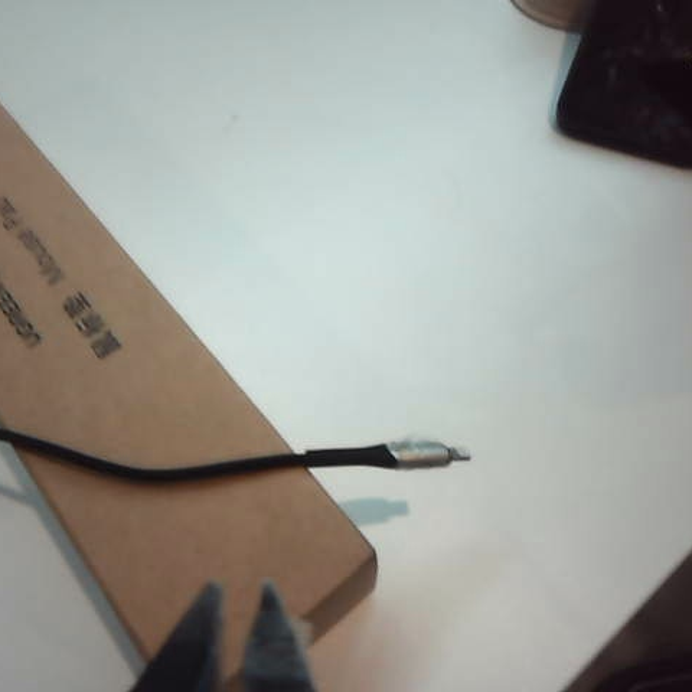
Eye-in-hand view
For the fingers to line up with the phone at (658,78), the hand should shift 7.2 inches to the right.
The gap from the gripper tips to the long brown cardboard box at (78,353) is around 5.5 inches.
The fingertips would draw even with the phone at (658,78) after a forward move of 11.3 inches.
